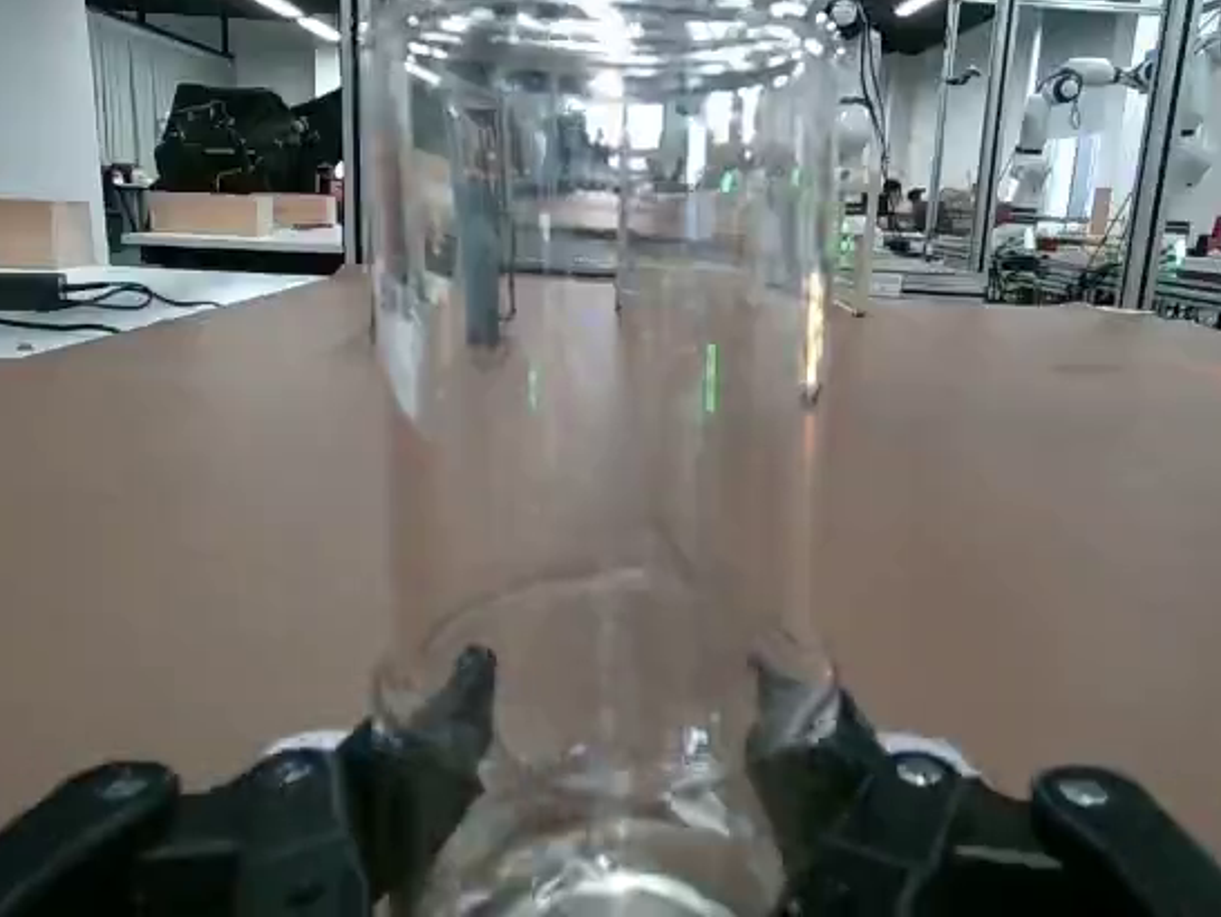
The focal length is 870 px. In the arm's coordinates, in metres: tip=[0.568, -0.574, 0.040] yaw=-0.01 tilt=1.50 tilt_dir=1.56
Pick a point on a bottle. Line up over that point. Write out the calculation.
Bottle: pixel (602, 99)
Going straight down, the gripper lands at: (626, 898)
Gap right in the picture ≈ -0.002 m
Gap up in the picture ≈ -0.053 m, ignoring height (the point only appears above the landing spot because of the viewpoint)
Picture right, in the arm's axes = (cos(yaw), sin(yaw)) = (cos(-0.01), sin(-0.01)) = (1.000, -0.010)
Picture up, in the arm's axes = (-sin(yaw), cos(yaw)) = (0.010, 1.000)
Move = gap right × picture right + gap up × picture up = -0.002 × (1.000, -0.010) + (-0.053) × (0.010, 1.000) = (-0.003, -0.053) m
Goal = tip + move = (0.568, -0.574) + (-0.003, -0.053) = (0.565, -0.627) m
Distance to move = √((-0.003)² + (-0.053)²) = 0.053 m
Lined up before moving (within 0.02 m)? 0.053 ≥ 0.02, so no
